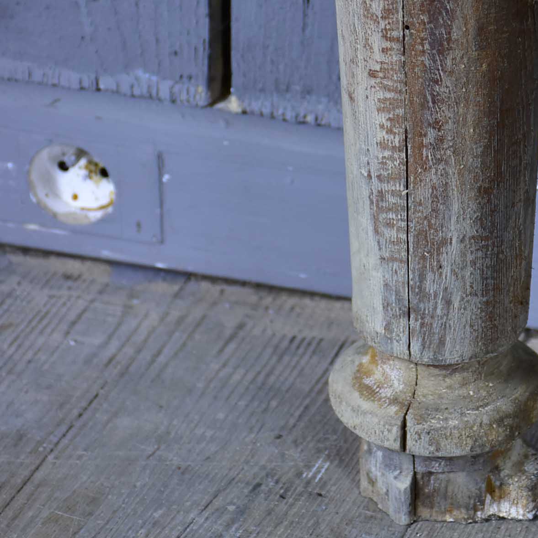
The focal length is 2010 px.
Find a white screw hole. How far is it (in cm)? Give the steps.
Position in the image: (71, 184)
Edge pixels: (33, 158), (112, 210)
Span in pixels = √((112 − 33)² + (210 − 158)²) = 95 px
Physical span ≈ 4.6 cm
Depth = focal length × physical span / span in pixels = 2010 × 4.6 / 95 = 97.3 cm
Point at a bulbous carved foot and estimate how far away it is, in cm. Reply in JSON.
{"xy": [455, 483], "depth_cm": 81.6}
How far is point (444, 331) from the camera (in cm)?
77.6
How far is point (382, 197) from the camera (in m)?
0.757
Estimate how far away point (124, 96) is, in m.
0.949
